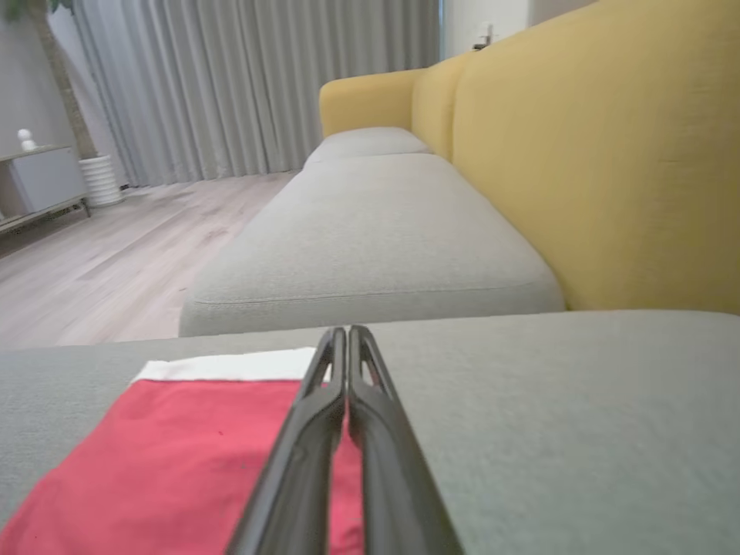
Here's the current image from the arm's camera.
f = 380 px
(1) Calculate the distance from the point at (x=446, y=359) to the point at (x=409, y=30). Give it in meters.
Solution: Looks like 3.454 m.
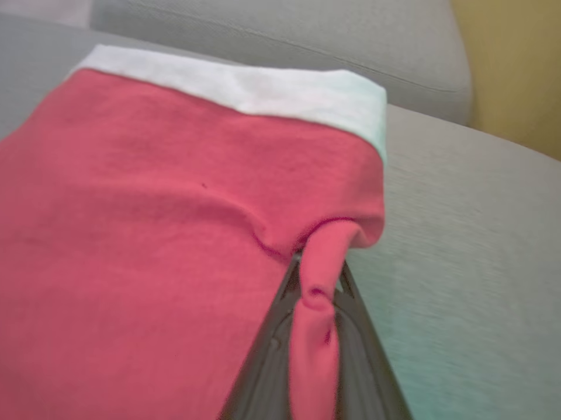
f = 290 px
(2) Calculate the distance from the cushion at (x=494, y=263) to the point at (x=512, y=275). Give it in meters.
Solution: Looks like 0.013 m.
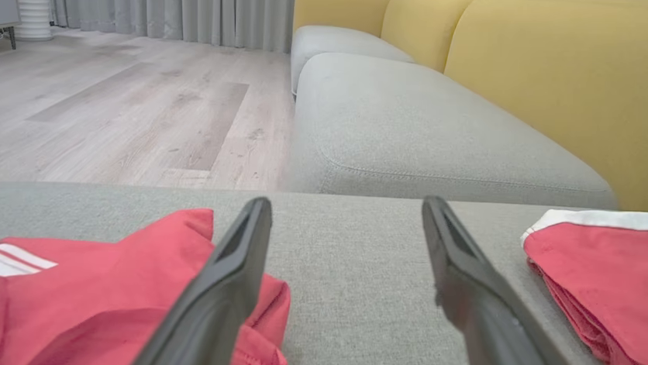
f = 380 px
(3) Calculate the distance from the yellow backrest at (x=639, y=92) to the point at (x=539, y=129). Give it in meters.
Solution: Looks like 0.272 m.
